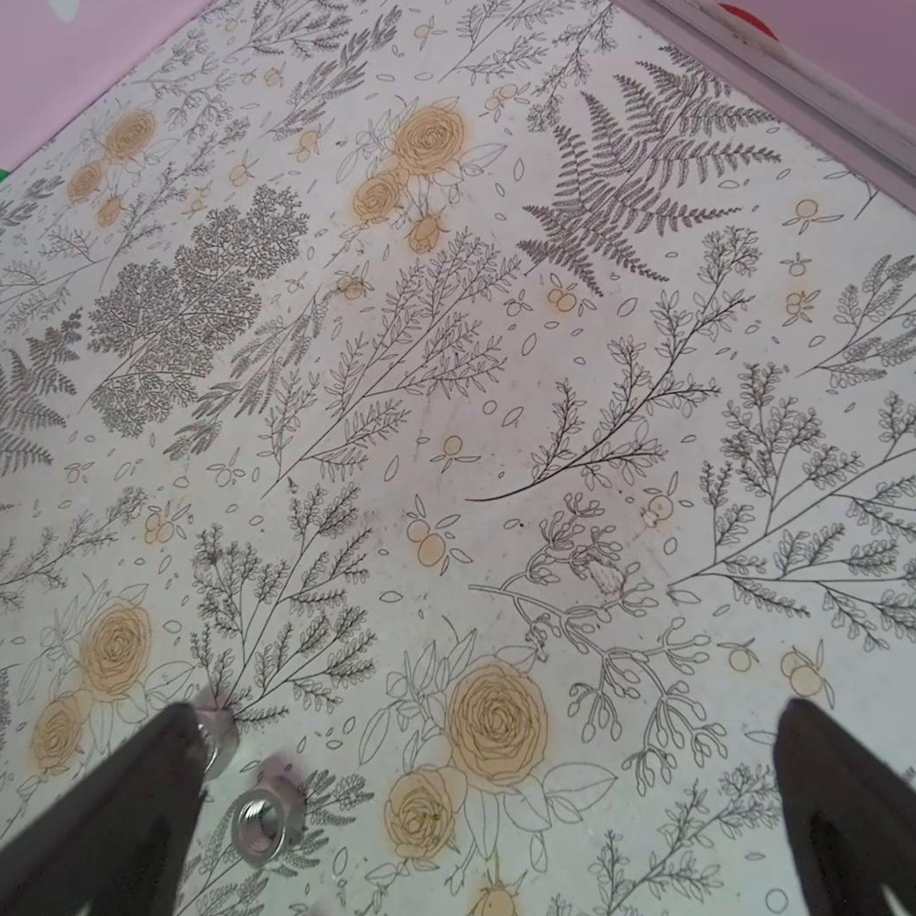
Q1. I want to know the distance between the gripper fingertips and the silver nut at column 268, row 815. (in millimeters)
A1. About 187 mm straight-line.

